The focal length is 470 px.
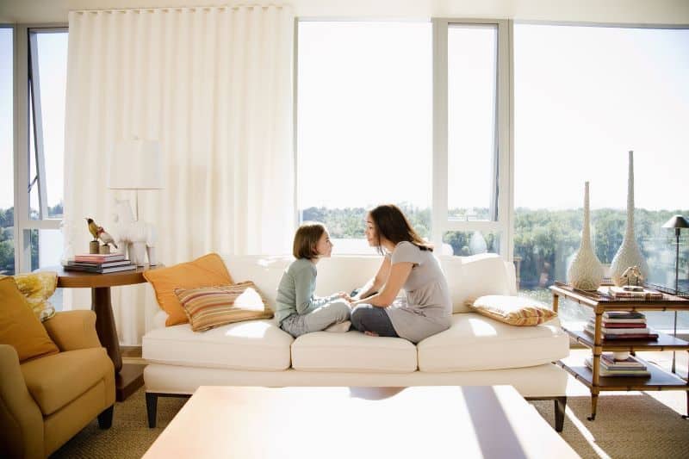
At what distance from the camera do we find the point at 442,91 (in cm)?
398

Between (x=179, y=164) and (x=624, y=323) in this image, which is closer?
(x=624, y=323)

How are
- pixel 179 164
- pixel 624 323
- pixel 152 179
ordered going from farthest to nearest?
pixel 179 164 > pixel 152 179 > pixel 624 323

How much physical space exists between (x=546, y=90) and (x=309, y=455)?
12.2ft

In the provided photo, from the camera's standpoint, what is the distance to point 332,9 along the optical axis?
383cm

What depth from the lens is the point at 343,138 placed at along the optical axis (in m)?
4.08

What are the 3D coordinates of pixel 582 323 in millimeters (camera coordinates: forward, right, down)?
(4039, 2028, 799)

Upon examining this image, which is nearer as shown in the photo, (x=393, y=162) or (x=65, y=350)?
(x=65, y=350)

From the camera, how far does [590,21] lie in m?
4.00

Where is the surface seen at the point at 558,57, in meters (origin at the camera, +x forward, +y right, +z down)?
(4.05, 1.83, -1.47)

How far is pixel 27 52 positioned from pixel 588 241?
4.66 metres

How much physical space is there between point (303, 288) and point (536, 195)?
7.98ft

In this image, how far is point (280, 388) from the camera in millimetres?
1884

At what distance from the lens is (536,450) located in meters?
1.43

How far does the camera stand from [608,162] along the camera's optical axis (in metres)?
4.05

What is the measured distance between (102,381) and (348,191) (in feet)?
7.80

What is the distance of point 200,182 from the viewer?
388 cm

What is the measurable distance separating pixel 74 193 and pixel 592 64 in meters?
4.49

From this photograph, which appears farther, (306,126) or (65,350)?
(306,126)

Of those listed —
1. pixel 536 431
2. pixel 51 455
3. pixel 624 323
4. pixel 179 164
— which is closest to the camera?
pixel 536 431

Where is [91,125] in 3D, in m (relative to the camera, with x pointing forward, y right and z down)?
(3.89, -2.07, -0.86)

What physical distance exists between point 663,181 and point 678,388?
218 cm

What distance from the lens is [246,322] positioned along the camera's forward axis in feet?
8.93
